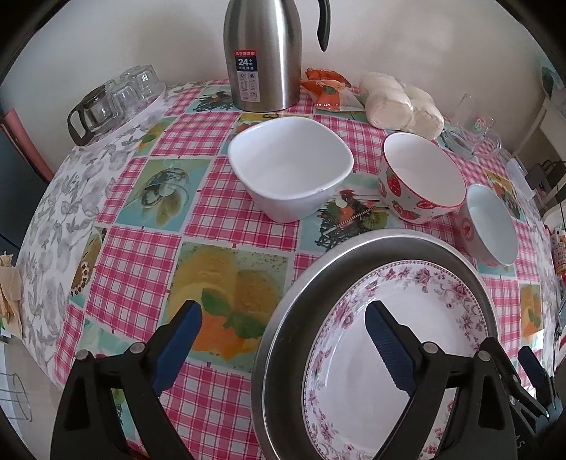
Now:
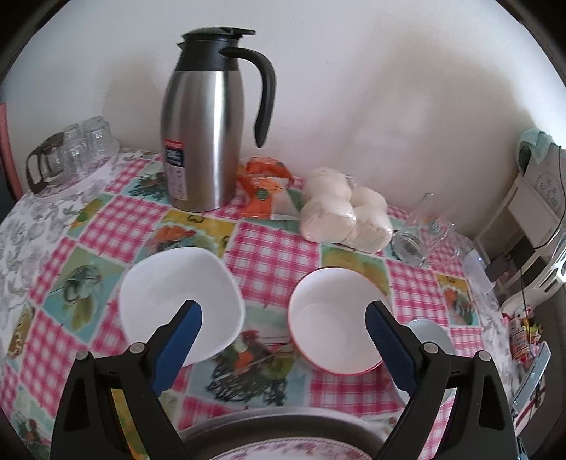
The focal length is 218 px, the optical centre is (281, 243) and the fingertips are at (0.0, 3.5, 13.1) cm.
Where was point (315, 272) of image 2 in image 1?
[396, 134]
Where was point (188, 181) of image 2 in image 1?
[260, 84]
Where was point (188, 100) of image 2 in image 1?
[252, 14]
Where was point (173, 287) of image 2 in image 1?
[278, 152]
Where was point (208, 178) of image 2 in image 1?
[277, 81]
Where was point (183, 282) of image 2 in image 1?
[289, 147]
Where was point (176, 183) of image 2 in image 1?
[249, 87]
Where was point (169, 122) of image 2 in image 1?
[234, 37]
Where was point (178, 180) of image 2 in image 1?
[251, 84]
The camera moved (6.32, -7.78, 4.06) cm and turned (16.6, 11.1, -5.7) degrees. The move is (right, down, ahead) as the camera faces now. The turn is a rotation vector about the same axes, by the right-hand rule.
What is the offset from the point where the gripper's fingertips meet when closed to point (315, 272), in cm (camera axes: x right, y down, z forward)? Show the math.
Match in image 1: (396, 134)
Lens distortion: too large to triangulate
Estimated depth ~ 21.3 cm
Right of the camera = (x - centre x) * depth / focal length = (315 - 281) * 21.3 / 218 = 3.3 cm
Down from the camera = (y - centre y) * depth / focal length = (272 - 243) * 21.3 / 218 = 2.8 cm
Offset = (right, down, depth) - fingertips = (3.3, 2.8, 21.3) - (0.0, 3.5, 13.1) = (3.3, -0.7, 8.2) cm
Between the fingers? no
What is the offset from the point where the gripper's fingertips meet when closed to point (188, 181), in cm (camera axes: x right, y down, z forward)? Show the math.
Match in image 1: (260, 84)
Lens distortion: too large to triangulate
Estimated depth ~ 27.8 cm
Right of the camera ~ -13.2 cm
Down from the camera ~ -8.7 cm
Offset = (right, down, depth) - fingertips = (-13.2, -8.7, 27.8) - (0.0, 3.5, 13.1) = (-13.2, -12.2, 14.7) cm
Between the fingers? no
